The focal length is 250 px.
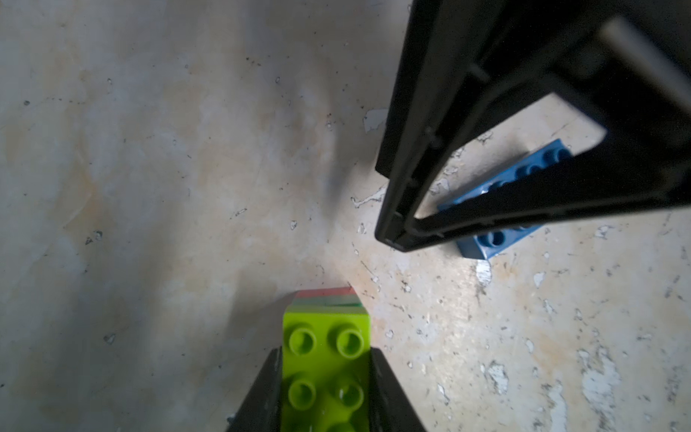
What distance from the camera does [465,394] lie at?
140 millimetres

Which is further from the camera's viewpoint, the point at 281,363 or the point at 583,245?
the point at 583,245

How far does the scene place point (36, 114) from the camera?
142 millimetres

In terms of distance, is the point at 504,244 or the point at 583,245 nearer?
the point at 504,244

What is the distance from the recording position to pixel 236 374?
0.438 feet

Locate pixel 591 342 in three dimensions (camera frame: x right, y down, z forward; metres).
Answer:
(0.134, 0.065, 0.146)

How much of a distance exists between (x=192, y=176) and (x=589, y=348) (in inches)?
9.47

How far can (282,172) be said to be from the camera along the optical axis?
0.145 m

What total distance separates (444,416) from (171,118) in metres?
0.223

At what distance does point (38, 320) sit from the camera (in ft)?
0.430

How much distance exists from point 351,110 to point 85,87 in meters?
0.165

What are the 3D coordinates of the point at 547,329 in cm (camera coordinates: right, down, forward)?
(11.0, 5.8, 14.5)

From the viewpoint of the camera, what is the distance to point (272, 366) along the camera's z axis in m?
0.075

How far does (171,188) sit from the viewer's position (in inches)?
5.57

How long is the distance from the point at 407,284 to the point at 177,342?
13.2cm

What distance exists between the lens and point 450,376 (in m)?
0.140

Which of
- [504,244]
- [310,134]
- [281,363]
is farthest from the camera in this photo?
[310,134]

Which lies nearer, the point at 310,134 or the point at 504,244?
the point at 504,244

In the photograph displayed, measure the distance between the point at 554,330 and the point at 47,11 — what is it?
357mm

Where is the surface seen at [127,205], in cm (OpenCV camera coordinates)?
(-12.8, -0.6, 13.9)

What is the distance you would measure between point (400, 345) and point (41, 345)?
0.203 metres

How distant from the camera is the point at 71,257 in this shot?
0.135 metres

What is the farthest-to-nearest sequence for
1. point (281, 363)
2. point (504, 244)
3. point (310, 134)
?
point (310, 134), point (504, 244), point (281, 363)
